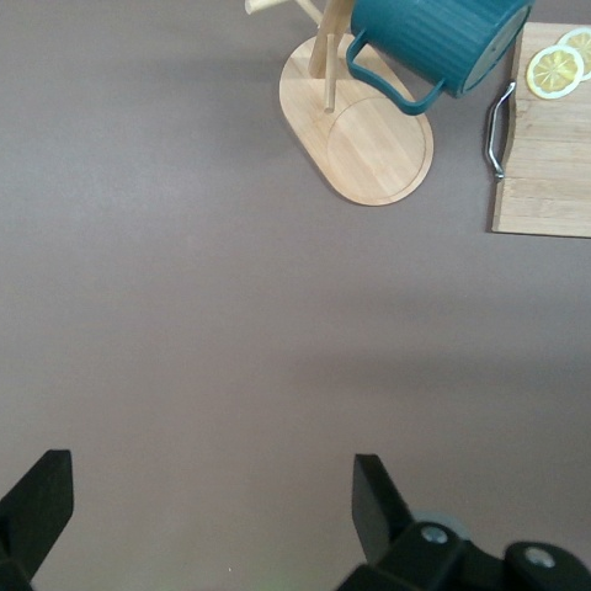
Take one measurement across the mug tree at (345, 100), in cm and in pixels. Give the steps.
True size ≈ 21.9 cm
Endpoints: (309, 37), (401, 197)
Apparent size = √((401 - 309)² + (197 - 37)²) = 185 px
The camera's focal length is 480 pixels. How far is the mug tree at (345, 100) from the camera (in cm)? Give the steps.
Depth = focal length · true size / apparent size = 480 · 21.9 / 185 = 56.8 cm
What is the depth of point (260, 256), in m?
0.610
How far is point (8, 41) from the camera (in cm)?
58.1
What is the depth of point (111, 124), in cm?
59.2
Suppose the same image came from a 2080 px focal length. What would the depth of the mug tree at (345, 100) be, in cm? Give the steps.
Depth = focal length · true size / apparent size = 2080 · 21.9 / 185 = 246.2 cm
